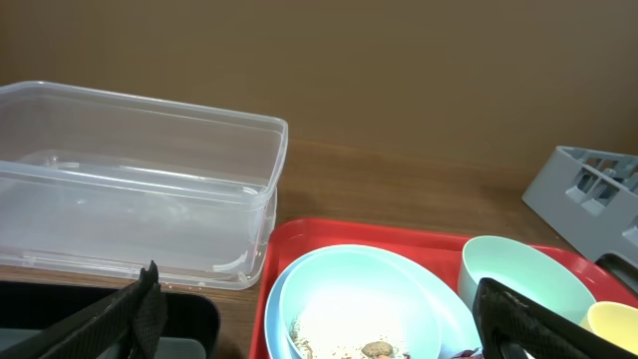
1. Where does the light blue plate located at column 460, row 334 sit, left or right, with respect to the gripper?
Right
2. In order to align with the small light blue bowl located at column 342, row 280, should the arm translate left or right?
Right
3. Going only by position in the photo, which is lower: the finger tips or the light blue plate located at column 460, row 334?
The light blue plate located at column 460, row 334
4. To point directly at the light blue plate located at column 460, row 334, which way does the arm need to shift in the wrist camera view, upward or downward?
Down
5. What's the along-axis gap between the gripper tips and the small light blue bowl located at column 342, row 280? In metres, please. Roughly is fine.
About 0.16 m
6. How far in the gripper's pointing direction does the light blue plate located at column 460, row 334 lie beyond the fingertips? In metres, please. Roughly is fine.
About 0.12 m
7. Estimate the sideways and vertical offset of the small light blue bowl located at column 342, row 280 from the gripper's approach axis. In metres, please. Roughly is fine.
Right: 0.02 m, then down: 0.14 m
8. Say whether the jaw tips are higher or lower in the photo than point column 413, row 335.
Higher
